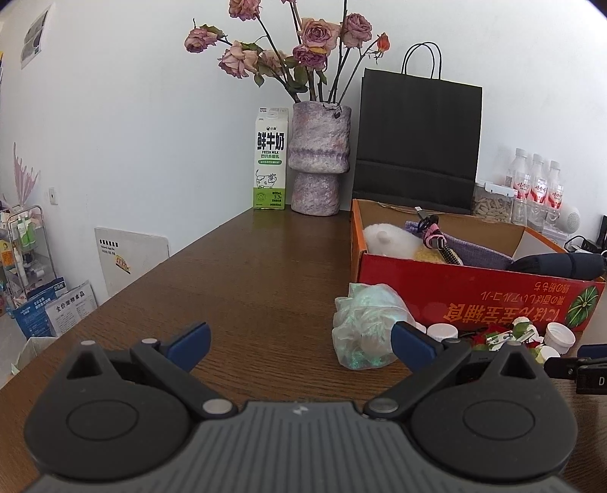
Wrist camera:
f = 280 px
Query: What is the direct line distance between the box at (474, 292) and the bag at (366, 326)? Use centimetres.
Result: 11.8cm
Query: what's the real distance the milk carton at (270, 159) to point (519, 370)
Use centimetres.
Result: 60.2cm
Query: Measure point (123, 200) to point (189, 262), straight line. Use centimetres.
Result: 73.1cm
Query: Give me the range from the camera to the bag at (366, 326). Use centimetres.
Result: 18.4cm
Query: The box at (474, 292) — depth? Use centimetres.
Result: 21.9cm
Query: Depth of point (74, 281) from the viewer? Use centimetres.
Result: 113.8cm
